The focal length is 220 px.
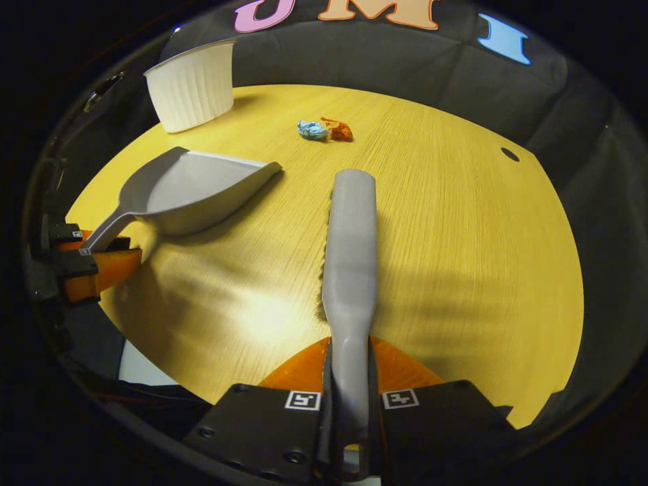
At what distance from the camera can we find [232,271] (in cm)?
18.3

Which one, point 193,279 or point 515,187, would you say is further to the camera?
point 515,187

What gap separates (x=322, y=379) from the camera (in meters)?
0.084

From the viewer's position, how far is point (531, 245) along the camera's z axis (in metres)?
0.192

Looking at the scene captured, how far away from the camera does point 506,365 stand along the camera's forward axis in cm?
12.0

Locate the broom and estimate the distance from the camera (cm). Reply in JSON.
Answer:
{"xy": [350, 249], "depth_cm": 13.0}

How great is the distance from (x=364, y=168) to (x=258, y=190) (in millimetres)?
131

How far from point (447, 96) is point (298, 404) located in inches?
26.73

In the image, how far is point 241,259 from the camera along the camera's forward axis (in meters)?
0.190

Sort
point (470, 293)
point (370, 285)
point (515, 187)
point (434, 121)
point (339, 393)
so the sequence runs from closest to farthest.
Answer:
point (339, 393) → point (370, 285) → point (470, 293) → point (515, 187) → point (434, 121)

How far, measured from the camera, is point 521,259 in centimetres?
18.1

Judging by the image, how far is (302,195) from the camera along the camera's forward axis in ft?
0.748

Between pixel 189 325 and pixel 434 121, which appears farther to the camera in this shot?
pixel 434 121

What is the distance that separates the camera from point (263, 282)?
0.178 metres

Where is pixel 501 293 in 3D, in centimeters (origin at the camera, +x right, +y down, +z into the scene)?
(18.3, 6.0, 16.2)

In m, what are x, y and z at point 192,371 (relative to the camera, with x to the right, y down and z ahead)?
(-0.124, 0.127, 0.133)

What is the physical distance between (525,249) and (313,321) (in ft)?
0.911

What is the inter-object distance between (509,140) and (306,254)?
64.8cm
